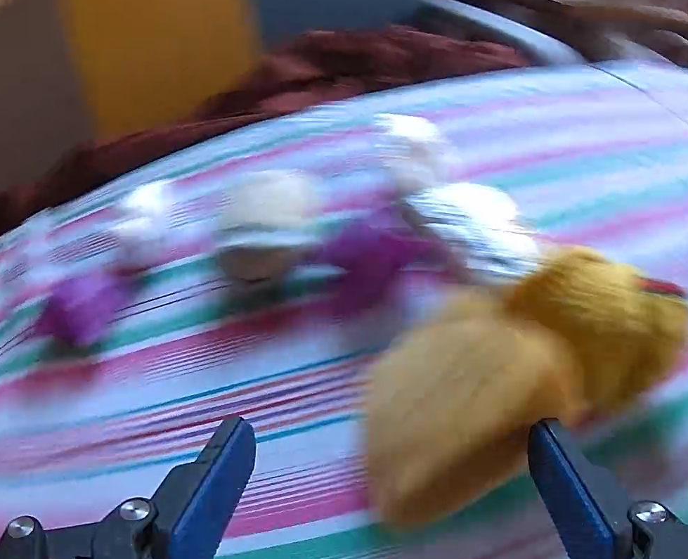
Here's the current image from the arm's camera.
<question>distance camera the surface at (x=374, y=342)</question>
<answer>198 mm, roughly.</answer>
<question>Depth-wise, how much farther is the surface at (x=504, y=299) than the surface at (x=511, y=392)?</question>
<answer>Just about 27 mm.</answer>
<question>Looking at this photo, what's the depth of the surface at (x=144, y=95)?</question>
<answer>I'd estimate 790 mm.</answer>
